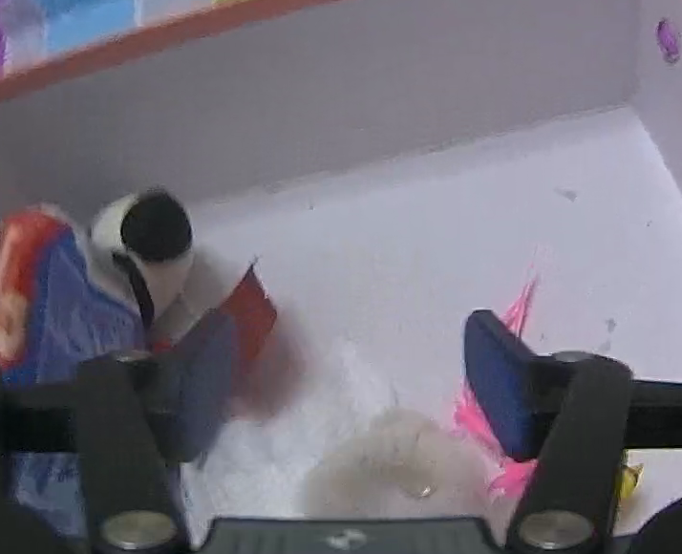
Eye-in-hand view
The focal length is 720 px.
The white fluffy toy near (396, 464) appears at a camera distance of 25.4 centimeters.
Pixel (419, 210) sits 34.3 centimeters from the camera.
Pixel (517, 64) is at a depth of 32.1 centimeters.
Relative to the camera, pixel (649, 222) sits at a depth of 30.4 centimeters.
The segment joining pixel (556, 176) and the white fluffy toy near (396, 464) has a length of 16.4 centimeters.
